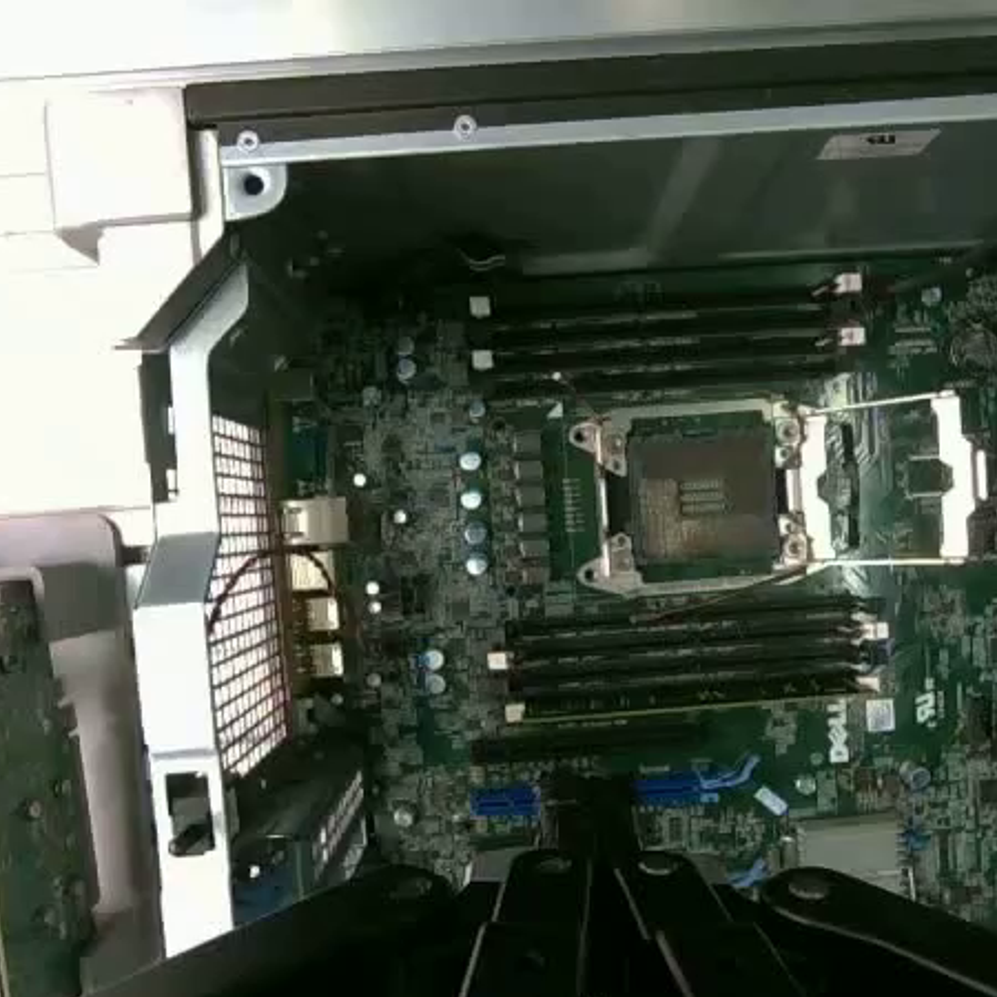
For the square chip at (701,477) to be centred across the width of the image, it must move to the left.
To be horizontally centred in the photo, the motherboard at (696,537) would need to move left.
